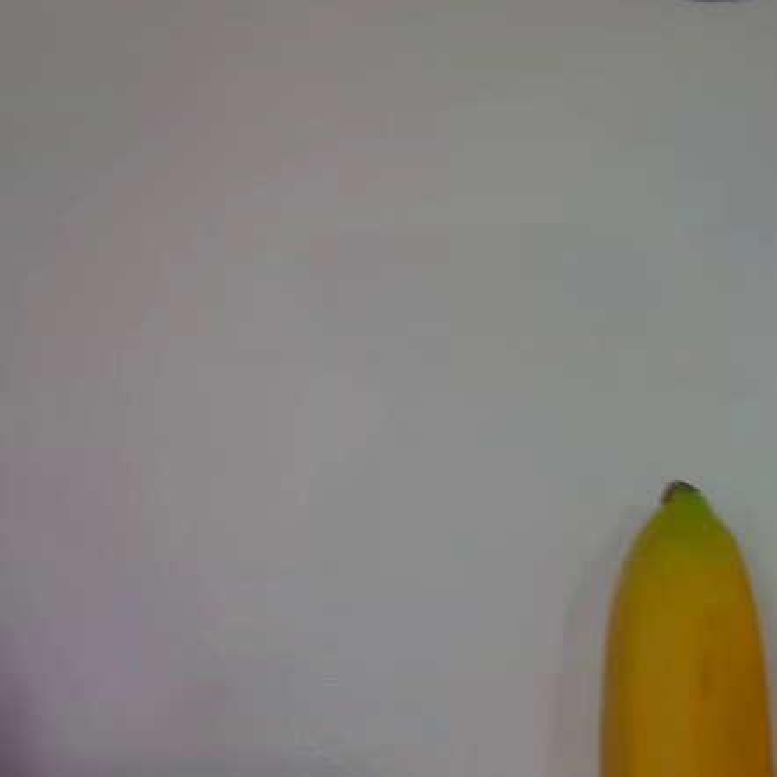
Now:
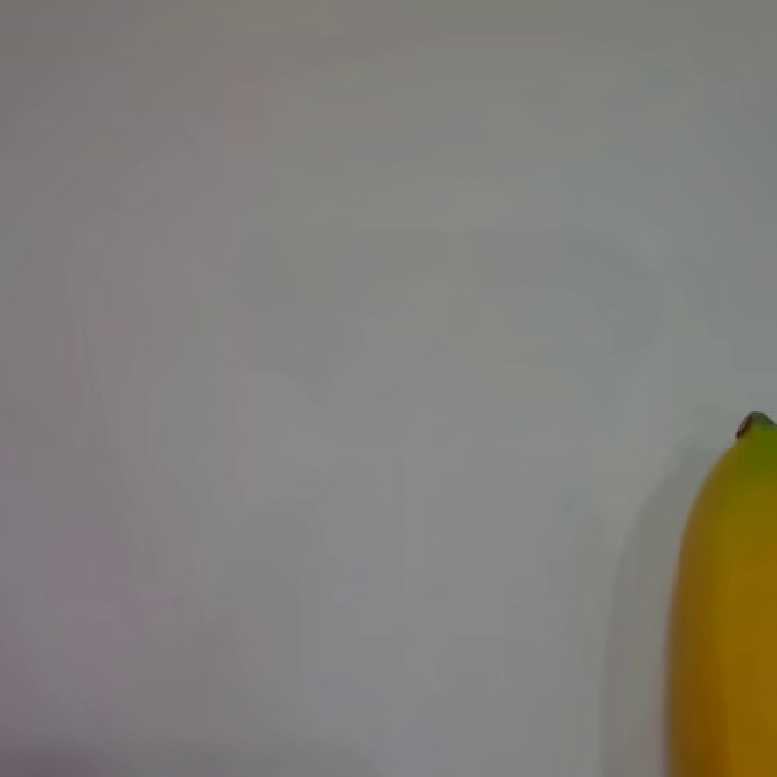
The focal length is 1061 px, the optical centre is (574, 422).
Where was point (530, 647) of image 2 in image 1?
[490, 692]
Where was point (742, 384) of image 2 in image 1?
[675, 443]
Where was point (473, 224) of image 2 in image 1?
[439, 310]
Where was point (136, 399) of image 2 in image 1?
[154, 493]
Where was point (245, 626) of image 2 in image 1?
[252, 687]
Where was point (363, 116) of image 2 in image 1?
[340, 215]
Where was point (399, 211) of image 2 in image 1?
[374, 303]
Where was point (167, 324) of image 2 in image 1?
[178, 423]
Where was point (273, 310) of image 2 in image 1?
[267, 403]
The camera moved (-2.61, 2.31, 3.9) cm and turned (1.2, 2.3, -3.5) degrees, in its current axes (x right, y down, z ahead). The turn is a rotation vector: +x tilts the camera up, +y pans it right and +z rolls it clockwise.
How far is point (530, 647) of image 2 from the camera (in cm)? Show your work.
Same point in image 1: (490, 692)
Lens distortion: small
With the camera's turn undone = (490, 692) rotated by (-1.2, -2.3, 3.5) degrees = (429, 710)
Disparity in x = 429 - 530 = -101 px
Pixels from centre = 429 - 574 = -145 px
Depth = (focal length * move right - pixels from centre * move ahead) / disparity = (1061 * (-2.61) - (-145) * 3.9) / (-101) = (-2769.21 - (-565.5)) / (-101) = -2203.71 / (-101) = 21.8 cm
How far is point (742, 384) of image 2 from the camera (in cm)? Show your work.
Same point in image 1: (675, 443)
Lens distortion: small
With the camera's turn undone = (675, 443) rotated by (-1.2, -2.3, 3.5) degrees = (630, 470)
Disparity in x = 630 - 742 = -112 px
Pixels from centre = 630 - 574 = 56 px
Depth = (focal length * move right - pixels from centre * move ahead) / disparity = (1061 * (-2.61) - 56 * 3.9) / (-112) = (-2769.21 - 218.4) / (-112) = -2987.61 / (-112) = 26.7 cm
